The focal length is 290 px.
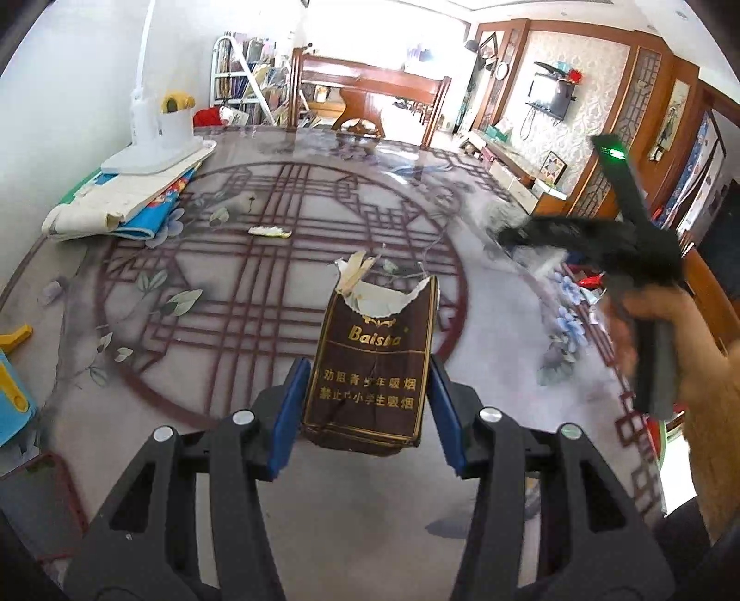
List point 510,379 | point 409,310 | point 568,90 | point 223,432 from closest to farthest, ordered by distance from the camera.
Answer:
point 223,432
point 409,310
point 510,379
point 568,90

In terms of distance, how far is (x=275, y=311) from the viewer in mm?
231

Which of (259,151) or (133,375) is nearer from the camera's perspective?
(133,375)

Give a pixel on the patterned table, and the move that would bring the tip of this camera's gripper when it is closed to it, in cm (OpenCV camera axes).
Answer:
(231, 287), offset (-12.4, -3.7, 10.8)

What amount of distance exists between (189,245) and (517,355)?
1.179ft

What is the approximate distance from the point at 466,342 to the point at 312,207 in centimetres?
24.7

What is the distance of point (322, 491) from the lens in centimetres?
14.2

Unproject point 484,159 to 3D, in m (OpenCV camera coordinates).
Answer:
(1.433, -1.616, 3.049)

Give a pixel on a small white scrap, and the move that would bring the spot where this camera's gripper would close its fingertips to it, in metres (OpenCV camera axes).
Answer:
(269, 230), offset (-0.110, -0.101, 0.172)

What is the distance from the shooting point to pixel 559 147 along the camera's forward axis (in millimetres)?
2208

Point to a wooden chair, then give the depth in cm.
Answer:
(370, 96), 61.2 cm

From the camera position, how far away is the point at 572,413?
0.685 ft

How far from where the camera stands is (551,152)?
7.607 ft

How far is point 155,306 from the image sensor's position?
0.203m

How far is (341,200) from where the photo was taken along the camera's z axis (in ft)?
1.237

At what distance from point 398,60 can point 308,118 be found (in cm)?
376.3

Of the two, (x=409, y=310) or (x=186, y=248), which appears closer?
(x=409, y=310)

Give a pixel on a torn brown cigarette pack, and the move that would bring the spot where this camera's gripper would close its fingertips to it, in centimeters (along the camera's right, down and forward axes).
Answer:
[370, 364], offset (0.1, -0.4, -1.7)

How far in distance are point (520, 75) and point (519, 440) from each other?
14.249 feet

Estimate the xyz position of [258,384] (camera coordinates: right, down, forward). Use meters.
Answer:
(-0.078, 0.067, 0.184)

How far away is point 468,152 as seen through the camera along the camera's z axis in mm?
3434

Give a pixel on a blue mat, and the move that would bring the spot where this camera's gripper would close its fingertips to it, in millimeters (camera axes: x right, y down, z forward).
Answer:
[151,222], offset (-254, -114, 126)
